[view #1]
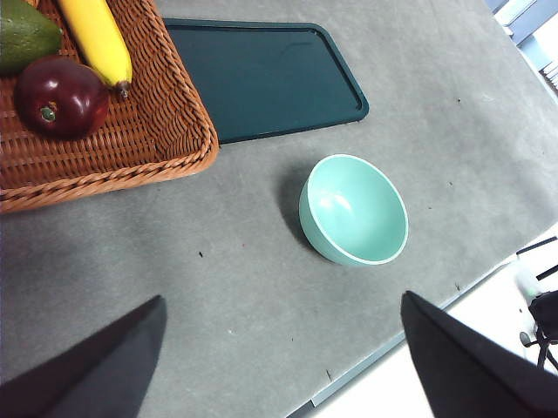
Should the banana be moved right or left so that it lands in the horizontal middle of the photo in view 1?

Right.

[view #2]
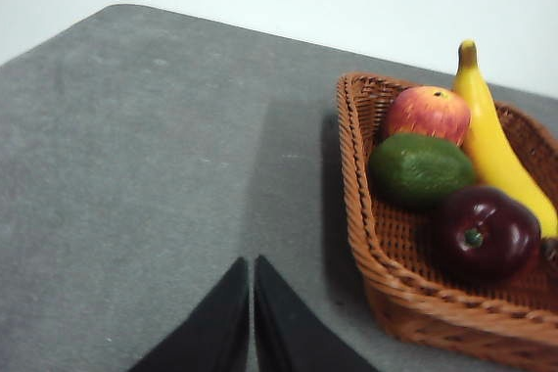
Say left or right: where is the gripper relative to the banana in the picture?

Left.

